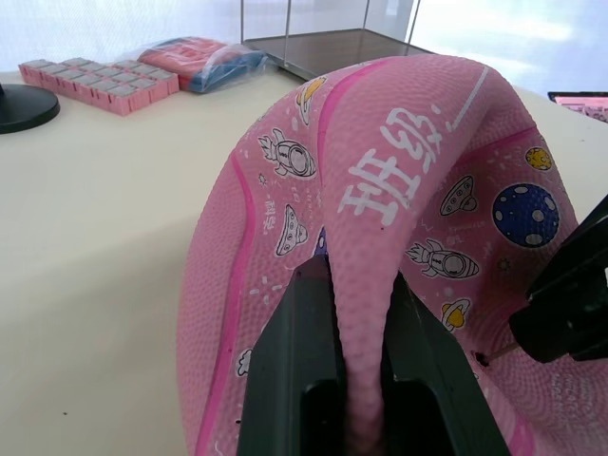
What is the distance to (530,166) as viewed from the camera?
0.135 m

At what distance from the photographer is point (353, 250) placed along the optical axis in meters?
0.063

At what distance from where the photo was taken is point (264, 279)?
112 mm

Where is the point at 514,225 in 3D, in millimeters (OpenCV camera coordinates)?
(77, -2, 137)

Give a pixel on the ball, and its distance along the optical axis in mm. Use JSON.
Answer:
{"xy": [409, 171], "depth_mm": 68}

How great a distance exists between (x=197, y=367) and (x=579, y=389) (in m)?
0.126

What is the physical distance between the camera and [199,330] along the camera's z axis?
0.113 meters

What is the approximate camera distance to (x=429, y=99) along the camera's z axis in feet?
0.260

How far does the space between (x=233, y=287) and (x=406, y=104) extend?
71mm

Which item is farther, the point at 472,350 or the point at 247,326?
the point at 472,350

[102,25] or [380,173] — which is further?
[102,25]

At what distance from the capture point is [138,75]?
16.80 inches

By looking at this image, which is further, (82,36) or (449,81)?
(82,36)

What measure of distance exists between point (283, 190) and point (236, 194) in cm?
1.9

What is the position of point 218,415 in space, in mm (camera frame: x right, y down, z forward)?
(-22, 48, 96)

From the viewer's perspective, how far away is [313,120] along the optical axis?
100 millimetres

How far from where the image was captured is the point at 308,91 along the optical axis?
0.110m

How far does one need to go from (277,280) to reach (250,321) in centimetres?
1.4
